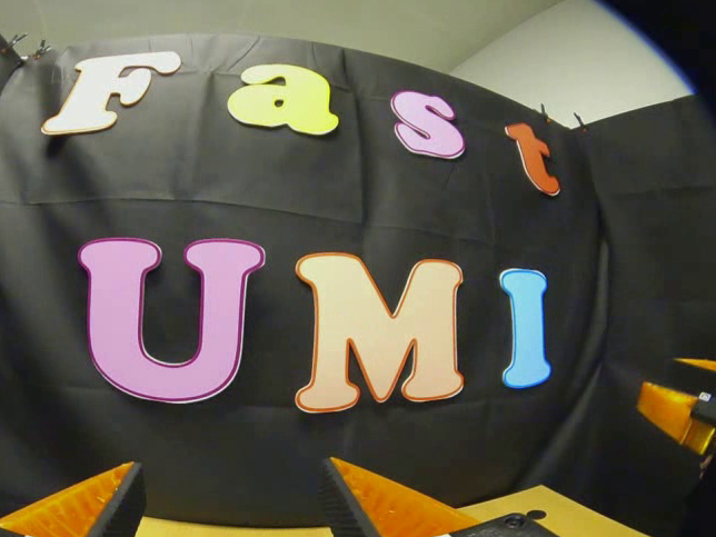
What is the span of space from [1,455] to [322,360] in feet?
2.180

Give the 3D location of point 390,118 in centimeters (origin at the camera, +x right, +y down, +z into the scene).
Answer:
(9.9, -37.4, 73.0)

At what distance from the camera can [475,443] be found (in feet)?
2.168

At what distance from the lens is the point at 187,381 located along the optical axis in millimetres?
484

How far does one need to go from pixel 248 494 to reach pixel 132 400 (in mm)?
289

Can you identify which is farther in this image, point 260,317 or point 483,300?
point 483,300

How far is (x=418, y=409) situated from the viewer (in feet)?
2.035

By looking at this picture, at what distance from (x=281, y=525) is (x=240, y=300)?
0.503 meters

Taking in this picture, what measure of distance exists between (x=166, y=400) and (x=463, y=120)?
0.952 meters

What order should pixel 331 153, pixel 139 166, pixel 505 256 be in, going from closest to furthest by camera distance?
pixel 139 166
pixel 331 153
pixel 505 256

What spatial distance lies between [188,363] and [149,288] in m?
0.153

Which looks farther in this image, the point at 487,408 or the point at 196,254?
the point at 487,408

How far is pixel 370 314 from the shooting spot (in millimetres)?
615

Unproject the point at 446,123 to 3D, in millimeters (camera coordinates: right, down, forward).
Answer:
(242, -393, 787)

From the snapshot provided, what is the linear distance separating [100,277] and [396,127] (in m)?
0.679

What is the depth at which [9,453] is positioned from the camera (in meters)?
0.319

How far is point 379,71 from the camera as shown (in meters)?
0.757

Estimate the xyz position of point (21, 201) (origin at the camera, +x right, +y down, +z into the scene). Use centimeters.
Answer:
(-59.4, -17.7, 42.8)

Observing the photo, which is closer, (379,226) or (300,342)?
(300,342)

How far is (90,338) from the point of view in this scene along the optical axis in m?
0.438

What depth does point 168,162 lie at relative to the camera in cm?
54.4

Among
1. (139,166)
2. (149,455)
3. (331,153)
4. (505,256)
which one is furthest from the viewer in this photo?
(505,256)

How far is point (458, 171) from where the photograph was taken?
2.493ft
